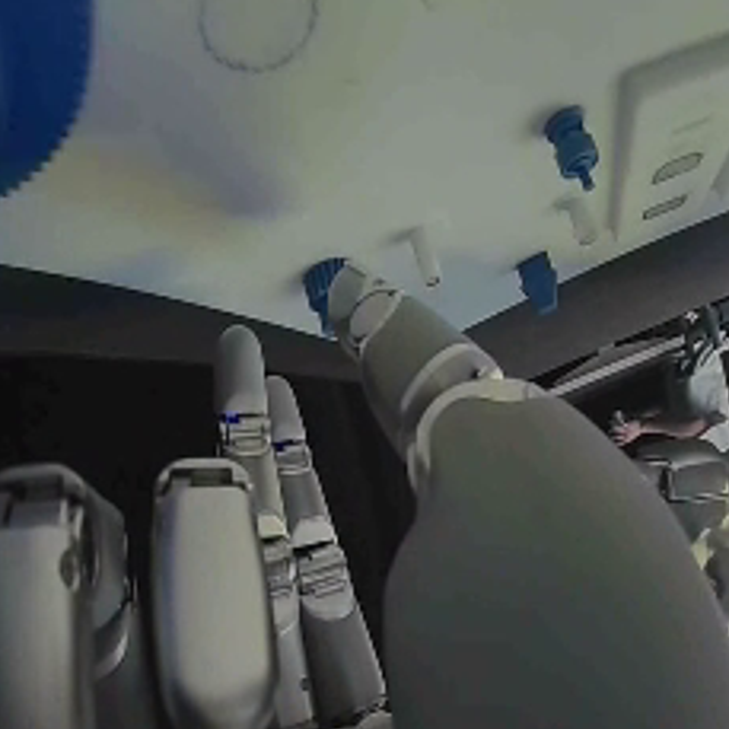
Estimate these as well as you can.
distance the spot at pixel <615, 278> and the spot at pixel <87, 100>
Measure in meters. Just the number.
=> 0.339
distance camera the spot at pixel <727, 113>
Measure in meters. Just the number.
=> 0.121
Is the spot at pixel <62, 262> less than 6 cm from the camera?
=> No.
